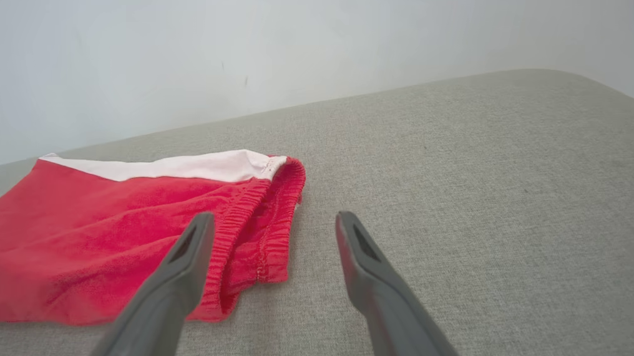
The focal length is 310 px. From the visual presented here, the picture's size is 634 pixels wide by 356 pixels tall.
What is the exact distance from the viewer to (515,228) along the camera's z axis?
196mm

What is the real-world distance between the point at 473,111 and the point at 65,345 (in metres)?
0.383

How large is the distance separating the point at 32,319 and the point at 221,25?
0.462 m

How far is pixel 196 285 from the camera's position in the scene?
0.082 meters

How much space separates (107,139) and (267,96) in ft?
1.124

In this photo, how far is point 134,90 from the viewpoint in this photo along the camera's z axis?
53.2 centimetres

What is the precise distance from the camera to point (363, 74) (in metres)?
0.544

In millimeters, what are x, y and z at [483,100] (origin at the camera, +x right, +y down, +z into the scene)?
(175, -82, 343)

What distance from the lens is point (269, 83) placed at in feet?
1.775

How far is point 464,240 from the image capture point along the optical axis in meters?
0.191

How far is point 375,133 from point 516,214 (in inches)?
5.46

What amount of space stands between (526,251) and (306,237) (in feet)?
0.417

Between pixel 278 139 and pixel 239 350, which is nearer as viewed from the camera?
pixel 239 350

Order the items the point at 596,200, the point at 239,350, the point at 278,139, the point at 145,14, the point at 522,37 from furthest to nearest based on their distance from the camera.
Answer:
the point at 522,37, the point at 145,14, the point at 278,139, the point at 596,200, the point at 239,350

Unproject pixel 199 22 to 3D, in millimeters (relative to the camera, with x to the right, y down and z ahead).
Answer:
(-186, -250, 477)

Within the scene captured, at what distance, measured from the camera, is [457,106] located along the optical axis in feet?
1.096

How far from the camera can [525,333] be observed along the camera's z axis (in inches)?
5.88

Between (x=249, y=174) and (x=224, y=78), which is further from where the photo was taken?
(x=224, y=78)

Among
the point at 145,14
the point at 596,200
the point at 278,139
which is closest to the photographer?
the point at 596,200

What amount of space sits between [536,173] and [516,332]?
12.8cm

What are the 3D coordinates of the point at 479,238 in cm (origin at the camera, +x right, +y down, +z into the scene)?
(9.7, 3.6, 19.2)

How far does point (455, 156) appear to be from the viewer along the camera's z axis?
0.259 meters

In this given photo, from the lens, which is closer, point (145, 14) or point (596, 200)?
point (596, 200)
